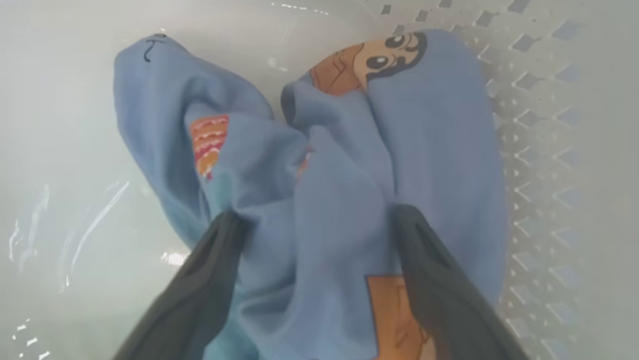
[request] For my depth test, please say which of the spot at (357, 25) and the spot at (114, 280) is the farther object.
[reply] The spot at (114, 280)
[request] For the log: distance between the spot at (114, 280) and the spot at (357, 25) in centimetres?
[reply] 15.4 centimetres
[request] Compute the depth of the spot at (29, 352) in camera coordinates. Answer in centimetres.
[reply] 17.2 centimetres
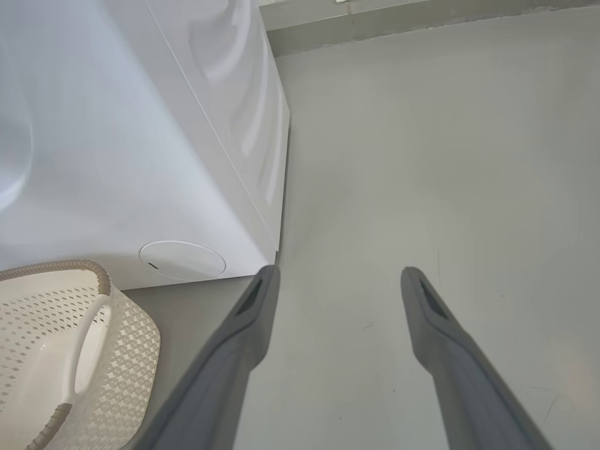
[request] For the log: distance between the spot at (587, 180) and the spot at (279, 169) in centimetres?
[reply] 47.0 centimetres
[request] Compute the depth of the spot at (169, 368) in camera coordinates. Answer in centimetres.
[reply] 41.9 centimetres
